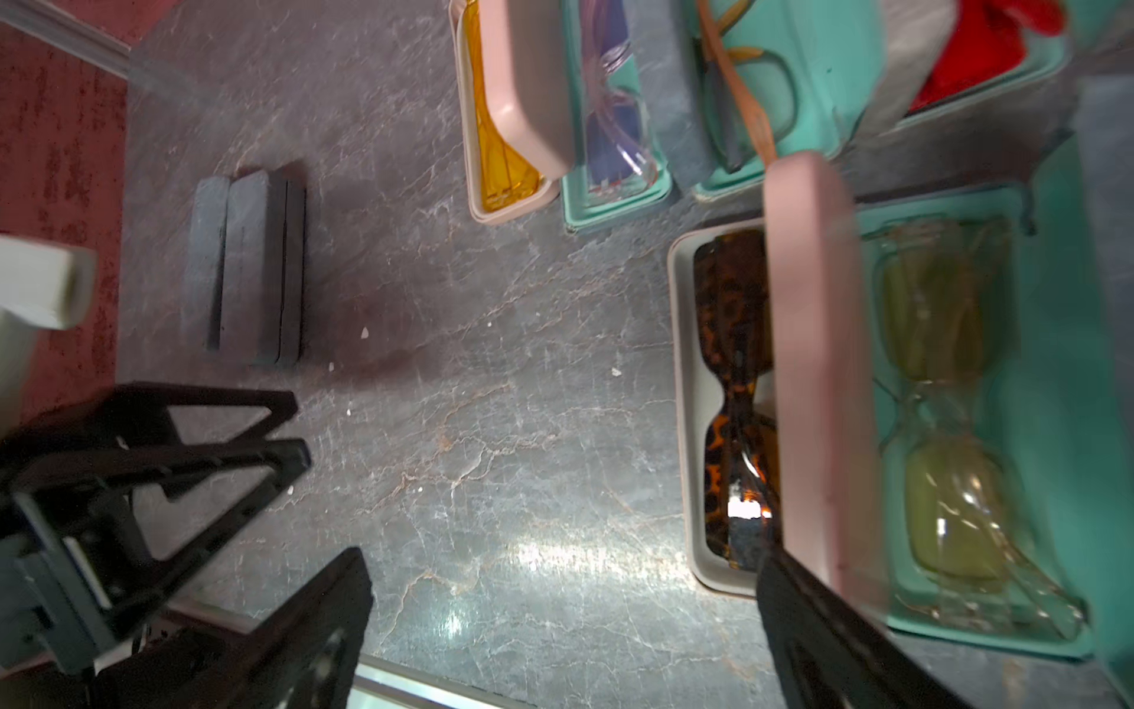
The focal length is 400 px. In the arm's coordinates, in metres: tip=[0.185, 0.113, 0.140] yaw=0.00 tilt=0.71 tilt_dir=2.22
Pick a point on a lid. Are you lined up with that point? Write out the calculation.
Lid: pixel (521, 25)
Where the gripper would land, going straight down: (678, 469)
Offset right in the image ≈ -0.052 m
Offset up in the image ≈ 0.197 m
Image right, in the arm's axes = (cos(yaw), sin(yaw)) = (cos(0.00), sin(0.00)) = (1.000, 0.000)
Image up, in the arm's axes = (-sin(yaw), cos(yaw)) = (0.000, 1.000)
Move = offset right × image right + offset up × image up = -0.052 × (1.000, 0.000) + 0.197 × (0.000, 1.000) = (-0.052, 0.197) m
Target = tip + move = (0.185, 0.113) + (-0.052, 0.197) = (0.133, 0.310) m
Distance to move = √((-0.052)² + 0.197²) = 0.204 m
Lined up (within 0.02 m)? 0.204 ≥ 0.02, so no
